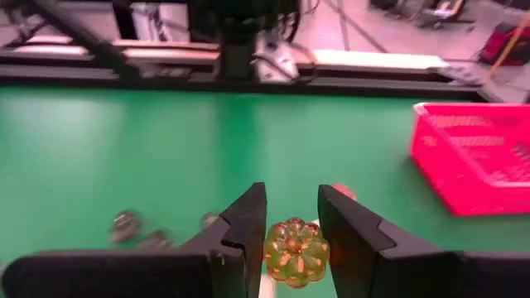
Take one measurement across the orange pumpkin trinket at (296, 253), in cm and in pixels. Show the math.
Real size ≈ 1.9 cm
Edge pixels: (265, 253), (329, 253)
Size in pixels = 329 - 265 = 64 px
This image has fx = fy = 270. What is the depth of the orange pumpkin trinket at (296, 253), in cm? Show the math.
Distance from the camera = focal length × real size / size in pixels = 270 × 1.9 / 64 = 8.0 cm
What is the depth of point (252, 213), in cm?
7.7
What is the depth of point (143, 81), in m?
0.354
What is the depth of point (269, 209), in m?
0.233
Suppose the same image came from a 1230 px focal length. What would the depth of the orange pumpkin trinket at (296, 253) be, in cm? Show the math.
Distance from the camera = focal length × real size / size in pixels = 1230 × 1.9 / 64 = 36.5 cm
